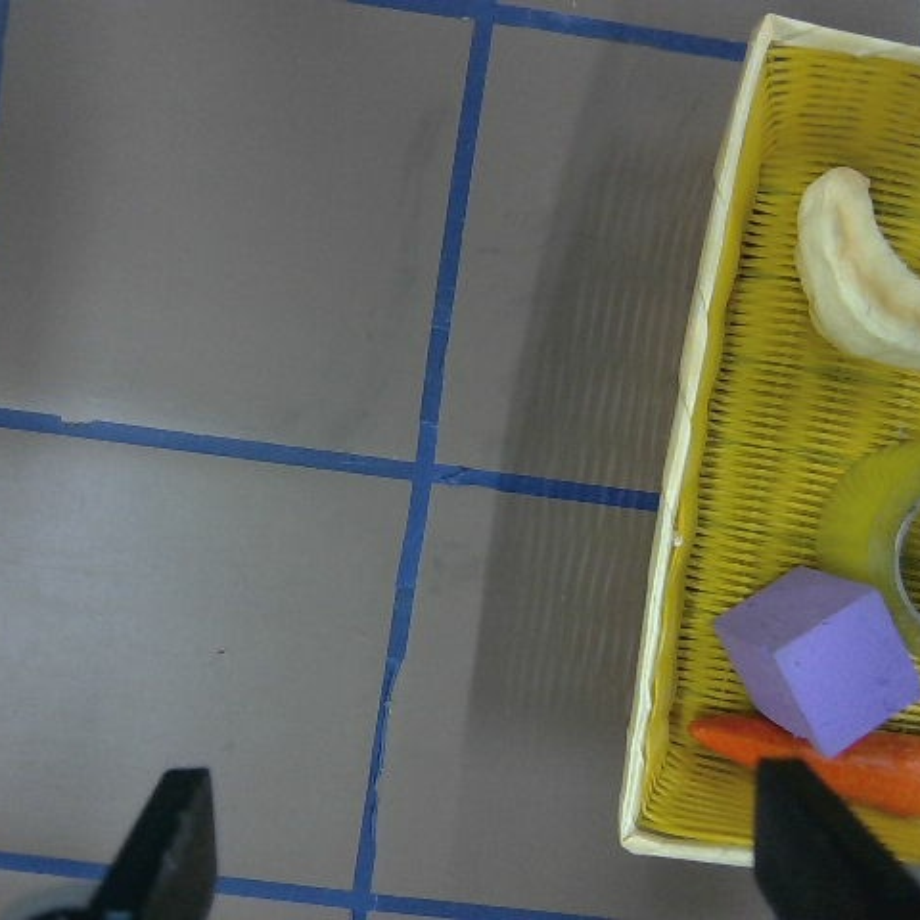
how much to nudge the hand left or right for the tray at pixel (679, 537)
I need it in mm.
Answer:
112 mm to the right
